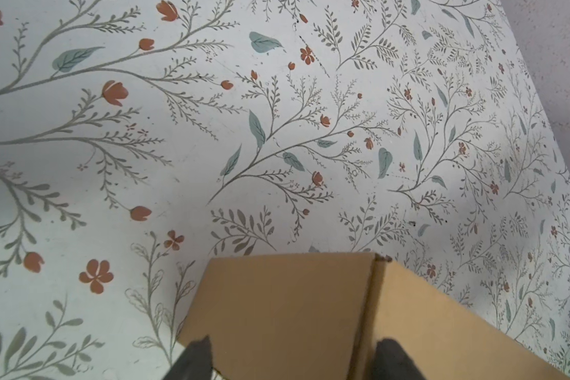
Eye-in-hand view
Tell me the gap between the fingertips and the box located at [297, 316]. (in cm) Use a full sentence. Measured at the fingertips, my distance to the box located at [297, 316] is 1.8 cm.
